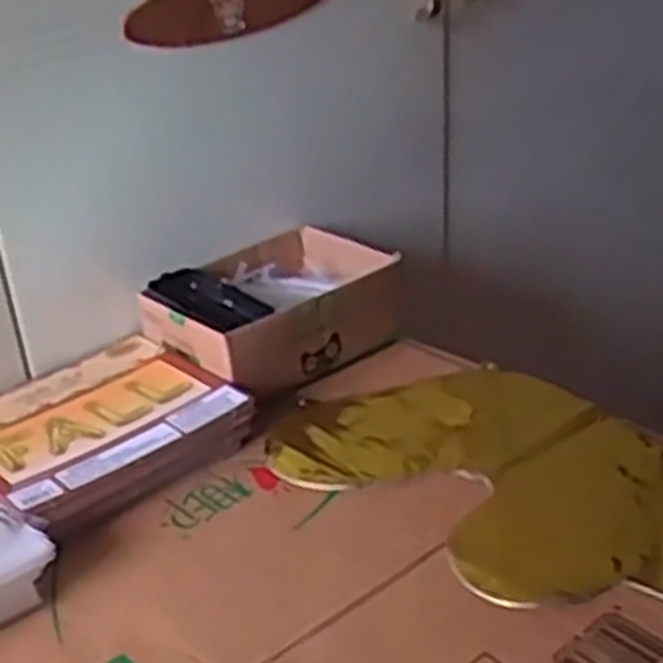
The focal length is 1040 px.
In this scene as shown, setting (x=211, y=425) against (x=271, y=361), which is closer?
(x=211, y=425)

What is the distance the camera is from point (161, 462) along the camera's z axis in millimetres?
721

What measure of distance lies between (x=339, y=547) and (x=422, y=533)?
0.179 feet

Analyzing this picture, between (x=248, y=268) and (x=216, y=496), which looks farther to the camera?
(x=248, y=268)

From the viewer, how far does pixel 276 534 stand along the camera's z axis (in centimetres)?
67.7

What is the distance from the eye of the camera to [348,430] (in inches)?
30.96

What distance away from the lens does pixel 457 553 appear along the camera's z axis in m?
0.637

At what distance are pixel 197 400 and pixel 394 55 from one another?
1.335 feet

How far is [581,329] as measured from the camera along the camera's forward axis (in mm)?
1324

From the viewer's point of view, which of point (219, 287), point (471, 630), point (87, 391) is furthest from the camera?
point (219, 287)

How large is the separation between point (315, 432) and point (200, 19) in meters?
0.337

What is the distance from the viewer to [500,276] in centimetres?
121.8

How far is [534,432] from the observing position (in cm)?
77.5

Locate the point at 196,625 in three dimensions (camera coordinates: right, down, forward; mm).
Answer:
(-79, 173, 596)

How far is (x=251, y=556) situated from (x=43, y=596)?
0.434 ft

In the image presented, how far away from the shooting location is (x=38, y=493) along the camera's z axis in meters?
0.673

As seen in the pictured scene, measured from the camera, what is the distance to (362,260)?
92.5 centimetres

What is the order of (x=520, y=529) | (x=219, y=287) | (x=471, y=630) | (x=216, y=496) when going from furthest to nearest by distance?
(x=219, y=287)
(x=216, y=496)
(x=520, y=529)
(x=471, y=630)

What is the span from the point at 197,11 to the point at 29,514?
0.416 m

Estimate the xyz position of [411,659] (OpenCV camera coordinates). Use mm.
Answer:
(44, 179, 563)

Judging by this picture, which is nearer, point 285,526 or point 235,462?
point 285,526

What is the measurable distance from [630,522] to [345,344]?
12.12 inches

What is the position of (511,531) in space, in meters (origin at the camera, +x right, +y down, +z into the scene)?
(0.111, 0.125, 0.651)
